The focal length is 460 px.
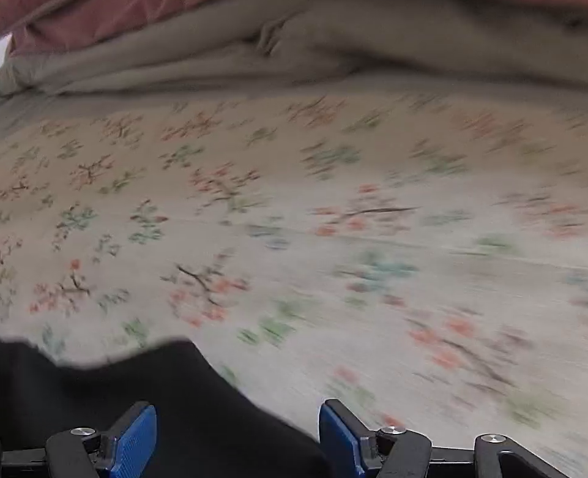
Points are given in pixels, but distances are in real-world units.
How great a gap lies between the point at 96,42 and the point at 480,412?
55.8cm

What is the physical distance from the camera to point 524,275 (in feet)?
0.66

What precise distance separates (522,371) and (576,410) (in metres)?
0.03

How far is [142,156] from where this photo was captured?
13.83 inches

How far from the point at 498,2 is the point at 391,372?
312mm

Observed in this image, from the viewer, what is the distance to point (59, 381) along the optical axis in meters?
0.18

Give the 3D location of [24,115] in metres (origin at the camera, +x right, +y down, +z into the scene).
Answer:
(-0.358, -0.179, 0.531)

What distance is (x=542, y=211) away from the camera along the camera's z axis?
0.748 feet

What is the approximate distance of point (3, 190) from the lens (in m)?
0.38

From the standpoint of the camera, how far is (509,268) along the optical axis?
0.20 meters

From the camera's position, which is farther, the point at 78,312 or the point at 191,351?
the point at 78,312

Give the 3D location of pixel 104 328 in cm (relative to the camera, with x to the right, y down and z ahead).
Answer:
(-10.3, 4.7, 23.1)

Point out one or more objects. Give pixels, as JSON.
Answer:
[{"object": "pants", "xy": [54, 417]}]

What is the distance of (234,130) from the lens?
34.8 cm

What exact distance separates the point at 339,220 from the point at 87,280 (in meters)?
0.15

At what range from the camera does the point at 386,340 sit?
19.0cm

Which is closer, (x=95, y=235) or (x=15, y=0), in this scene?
(x=95, y=235)
